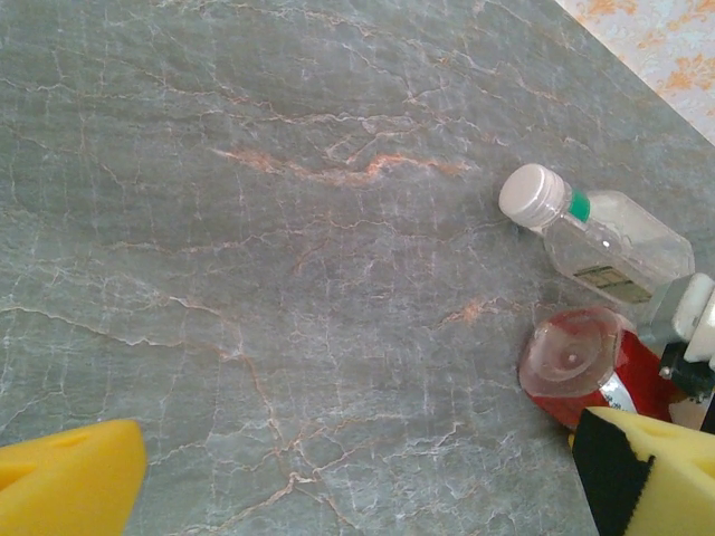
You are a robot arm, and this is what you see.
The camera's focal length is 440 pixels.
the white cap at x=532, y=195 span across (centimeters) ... 4.2
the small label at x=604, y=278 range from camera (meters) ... 0.310
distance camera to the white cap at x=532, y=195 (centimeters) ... 28.4
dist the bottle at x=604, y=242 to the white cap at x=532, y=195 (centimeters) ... 6.6
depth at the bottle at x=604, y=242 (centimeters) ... 30.0
